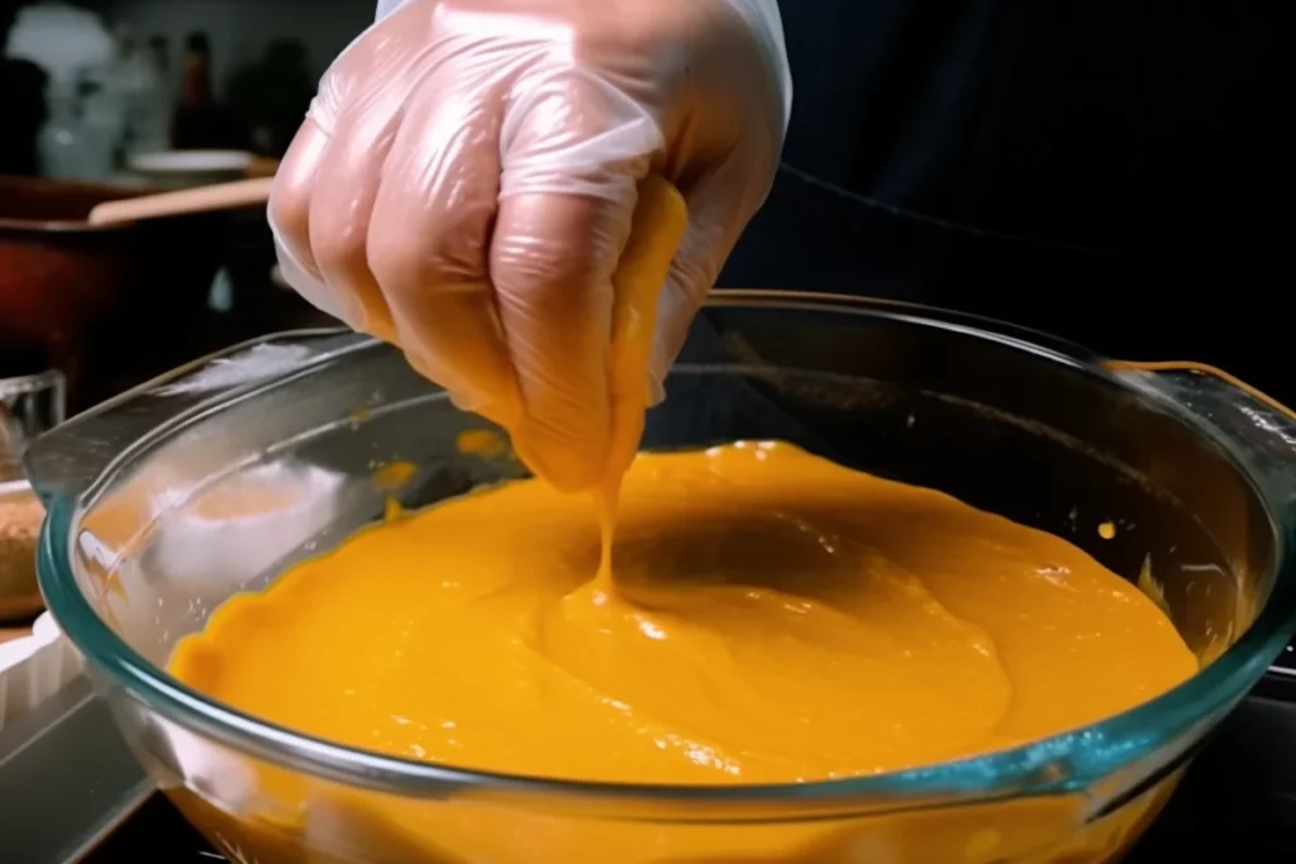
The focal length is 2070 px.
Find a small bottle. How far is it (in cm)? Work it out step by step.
Position in the image: (196, 100)
Edges: (195, 149), (198, 33)
Span in pixels = sqrt((198 - 195)^2 + (149 - 33)^2) = 116 px
Real span: about 13.0 cm
Distance from the camera = focal length * real span / span in pixels = 2070 * 13.0 / 116 = 232.0 cm
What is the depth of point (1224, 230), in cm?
142.0
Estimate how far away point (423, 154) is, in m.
1.132
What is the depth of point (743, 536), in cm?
137.9
